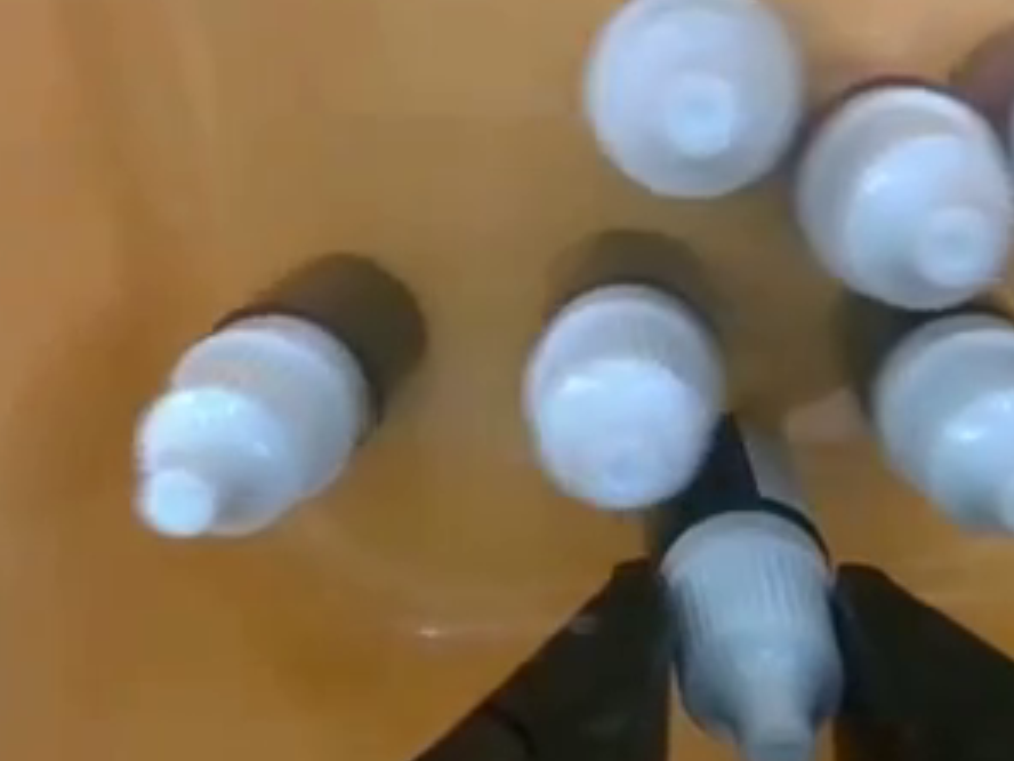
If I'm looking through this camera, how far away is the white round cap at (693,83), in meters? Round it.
0.08 meters.
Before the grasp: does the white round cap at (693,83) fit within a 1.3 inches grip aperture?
Yep.
